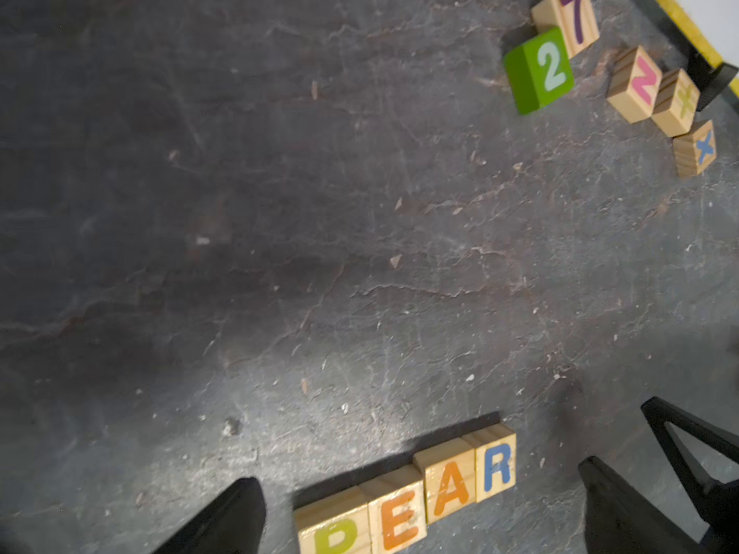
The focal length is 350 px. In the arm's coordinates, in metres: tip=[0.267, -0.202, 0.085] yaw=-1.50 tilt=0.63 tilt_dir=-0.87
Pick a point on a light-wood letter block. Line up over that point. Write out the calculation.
Light-wood letter block: pixel (445, 464)
Spot straight below the gripper: (337, 404)
Error right in the picture ≈ 0.050 m
Error up in the picture ≈ -0.035 m
Picture right, in the arm's axes = (cos(yaw), sin(yaw)) = (cos(-1.50), sin(-1.50)) = (0.071, -0.997)
Picture up, in the arm's axes = (-sin(yaw), cos(yaw)) = (0.997, 0.071)
Move = error right * picture right + error up * picture up = 0.050 * (0.071, -0.997) + (-0.035) * (0.997, 0.071) = (-0.031, -0.052) m
Goal = tip + move = (0.267, -0.202) + (-0.031, -0.052) = (0.236, -0.254) m
Distance to move = sqrt((-0.031)^2 + (-0.052)^2) = 0.061 m
Lined up before moving (within 0.02 m)? 0.061 >= 0.02, so no
